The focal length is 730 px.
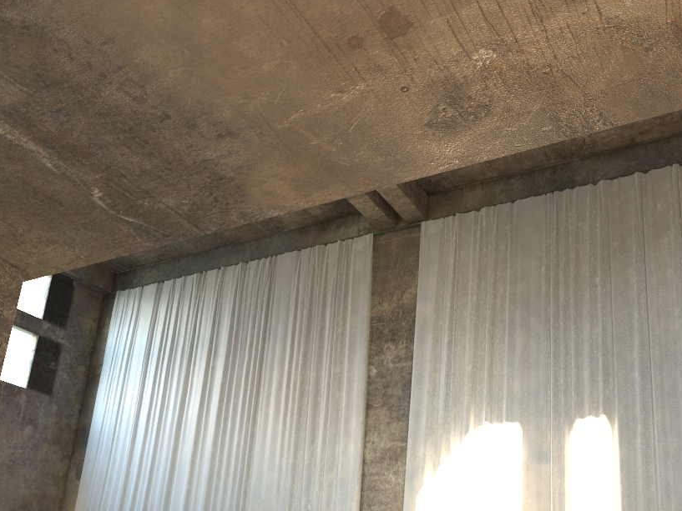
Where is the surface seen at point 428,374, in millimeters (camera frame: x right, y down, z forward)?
(1599, 2159, 13222)

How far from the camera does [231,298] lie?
1680cm

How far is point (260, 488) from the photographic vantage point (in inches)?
553

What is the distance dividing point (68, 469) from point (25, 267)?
1260cm

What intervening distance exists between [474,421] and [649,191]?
15.8 feet

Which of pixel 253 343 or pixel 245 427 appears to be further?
pixel 253 343

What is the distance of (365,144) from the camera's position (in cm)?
468

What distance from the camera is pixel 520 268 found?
43.5ft

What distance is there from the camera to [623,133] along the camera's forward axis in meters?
13.1

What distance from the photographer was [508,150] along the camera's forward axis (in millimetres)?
4615

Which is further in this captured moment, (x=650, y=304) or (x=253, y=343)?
(x=253, y=343)

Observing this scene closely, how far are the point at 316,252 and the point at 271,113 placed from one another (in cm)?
1152

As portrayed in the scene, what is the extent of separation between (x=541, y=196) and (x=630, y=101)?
9.77 metres

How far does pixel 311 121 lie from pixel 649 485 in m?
8.65

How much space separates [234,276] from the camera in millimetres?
17096

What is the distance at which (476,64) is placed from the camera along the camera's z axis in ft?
13.2

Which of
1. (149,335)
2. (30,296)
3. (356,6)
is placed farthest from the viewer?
(30,296)

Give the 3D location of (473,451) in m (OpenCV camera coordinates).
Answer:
(2.27, 3.32, 12.17)

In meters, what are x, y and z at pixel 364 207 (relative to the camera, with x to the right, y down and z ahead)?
(0.46, -0.92, 14.86)

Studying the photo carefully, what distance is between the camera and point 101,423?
56.8 feet

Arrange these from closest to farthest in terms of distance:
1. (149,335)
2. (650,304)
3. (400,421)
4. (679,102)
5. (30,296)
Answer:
(679,102)
(650,304)
(400,421)
(149,335)
(30,296)

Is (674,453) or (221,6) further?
(674,453)

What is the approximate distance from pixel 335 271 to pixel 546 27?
11.9 m
